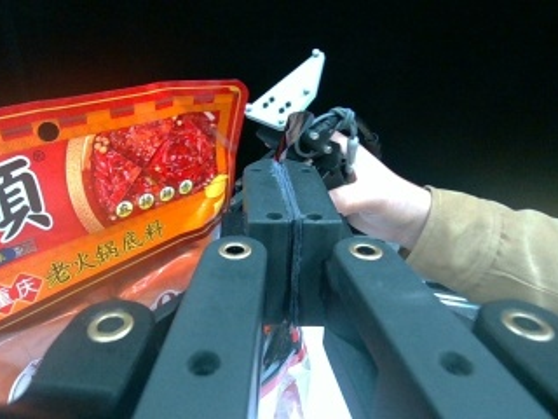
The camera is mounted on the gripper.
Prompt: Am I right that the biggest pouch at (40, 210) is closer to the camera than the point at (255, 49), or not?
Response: yes

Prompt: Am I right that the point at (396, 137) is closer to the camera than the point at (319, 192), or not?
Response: no

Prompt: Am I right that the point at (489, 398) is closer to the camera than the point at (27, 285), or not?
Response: yes

